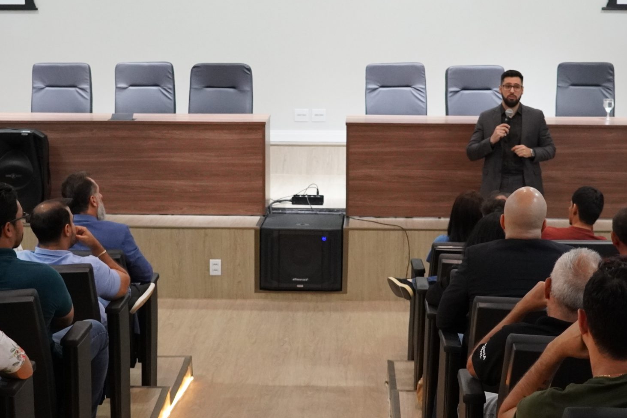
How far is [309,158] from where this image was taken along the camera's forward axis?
879cm

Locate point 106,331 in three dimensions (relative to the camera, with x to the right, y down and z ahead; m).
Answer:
(-0.77, 0.45, 3.63)

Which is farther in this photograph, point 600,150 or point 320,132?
point 320,132

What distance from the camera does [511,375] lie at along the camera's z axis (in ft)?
7.36

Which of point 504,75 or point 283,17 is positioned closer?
point 504,75

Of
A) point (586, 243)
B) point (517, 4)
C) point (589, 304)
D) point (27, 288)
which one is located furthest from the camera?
point (517, 4)

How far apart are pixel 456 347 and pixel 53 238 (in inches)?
60.8

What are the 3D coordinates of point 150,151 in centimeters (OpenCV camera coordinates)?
(-103, -36, 616)

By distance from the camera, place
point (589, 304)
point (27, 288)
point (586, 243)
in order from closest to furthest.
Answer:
point (589, 304), point (27, 288), point (586, 243)

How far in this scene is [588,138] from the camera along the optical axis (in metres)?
6.16

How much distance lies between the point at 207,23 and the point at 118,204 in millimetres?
3107

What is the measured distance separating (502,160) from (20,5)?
5103mm

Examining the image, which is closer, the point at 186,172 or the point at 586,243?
the point at 586,243

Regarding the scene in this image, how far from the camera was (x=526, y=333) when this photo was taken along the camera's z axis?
7.99ft

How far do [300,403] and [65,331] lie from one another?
1556 mm

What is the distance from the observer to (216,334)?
5.42 metres

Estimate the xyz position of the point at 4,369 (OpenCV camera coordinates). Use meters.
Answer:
(-0.78, 0.41, 2.48)

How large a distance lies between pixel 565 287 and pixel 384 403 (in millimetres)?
2143

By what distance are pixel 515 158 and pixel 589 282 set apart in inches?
157

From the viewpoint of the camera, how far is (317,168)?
8.79m

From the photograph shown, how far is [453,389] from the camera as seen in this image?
10.2ft

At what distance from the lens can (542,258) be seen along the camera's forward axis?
3150 millimetres

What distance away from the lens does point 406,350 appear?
5242 mm
